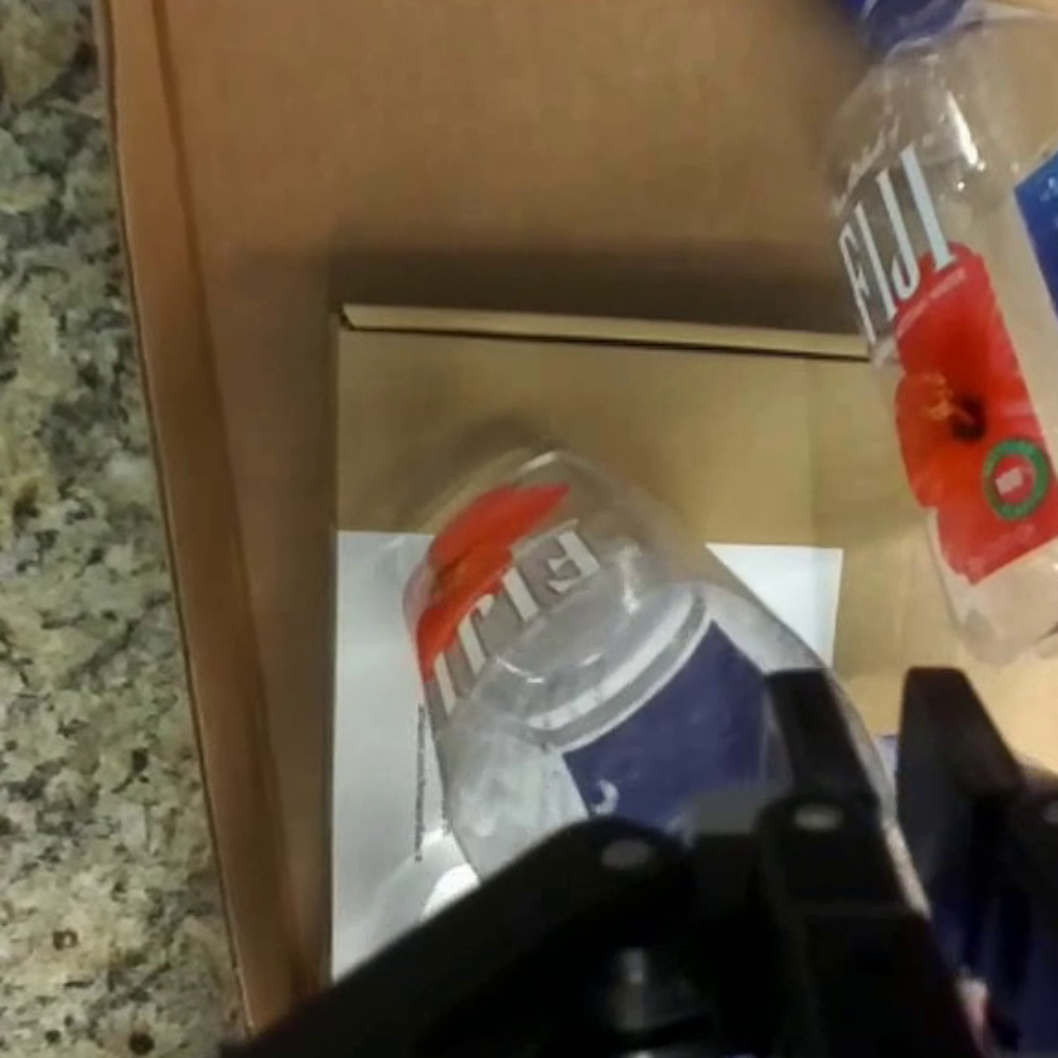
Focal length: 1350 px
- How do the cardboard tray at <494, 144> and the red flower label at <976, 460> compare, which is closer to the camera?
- The red flower label, by the look of it.
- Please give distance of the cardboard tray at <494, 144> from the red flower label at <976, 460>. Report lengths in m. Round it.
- They're about 0.15 m apart.
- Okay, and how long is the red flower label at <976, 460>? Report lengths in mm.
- I make the red flower label at <976, 460> about 62 mm.
